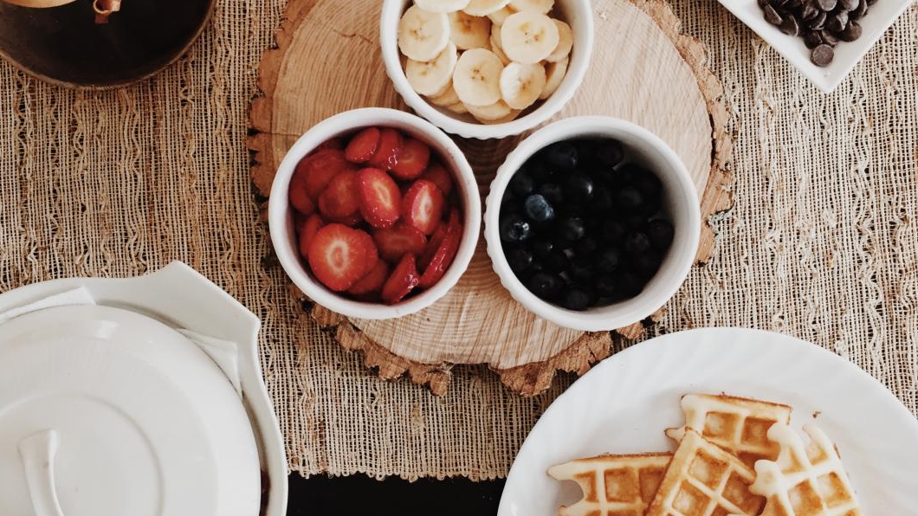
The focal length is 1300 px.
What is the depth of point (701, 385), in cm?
63.6
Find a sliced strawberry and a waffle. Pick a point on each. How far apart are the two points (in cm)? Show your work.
Sliced strawberry: pixel (443, 253), depth ≈ 57.6 cm
Waffle: pixel (733, 424), depth ≈ 62.4 cm
Difference in the image plane ≈ 16.2 cm
Depth difference = 62.4 - 57.6 = 4.8 cm
Total distance = sqrt(difference in the image plane^2 + depth difference^2) = sqrt(16.2^2 + 4.8^2) = 16.9 cm
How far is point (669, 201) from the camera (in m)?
0.609
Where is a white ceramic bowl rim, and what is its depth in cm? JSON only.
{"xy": [679, 219], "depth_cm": 59.8}
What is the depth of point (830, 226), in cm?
67.2
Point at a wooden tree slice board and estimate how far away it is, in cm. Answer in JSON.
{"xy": [613, 85], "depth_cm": 62.3}
